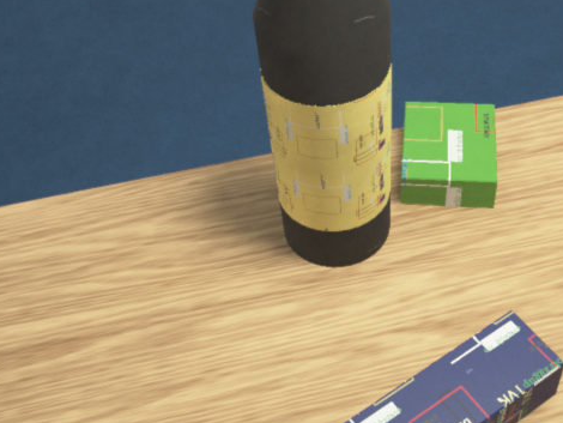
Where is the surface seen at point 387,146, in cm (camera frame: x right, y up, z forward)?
(6.6, 4.0, 52.6)

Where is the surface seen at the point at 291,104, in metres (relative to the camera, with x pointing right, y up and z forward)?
(0.006, 0.059, 0.477)

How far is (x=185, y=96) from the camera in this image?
1869 mm

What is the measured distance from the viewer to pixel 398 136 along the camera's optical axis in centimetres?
65.9

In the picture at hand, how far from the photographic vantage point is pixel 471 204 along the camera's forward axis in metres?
0.603

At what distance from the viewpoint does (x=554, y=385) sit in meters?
0.493

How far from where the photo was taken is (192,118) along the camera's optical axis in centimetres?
182.3

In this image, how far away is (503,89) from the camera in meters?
1.795

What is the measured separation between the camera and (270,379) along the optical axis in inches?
21.04

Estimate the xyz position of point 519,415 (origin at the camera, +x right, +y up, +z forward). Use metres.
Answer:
(0.138, -0.118, 0.491)

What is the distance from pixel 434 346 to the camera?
0.537 metres

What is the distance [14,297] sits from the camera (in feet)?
1.949
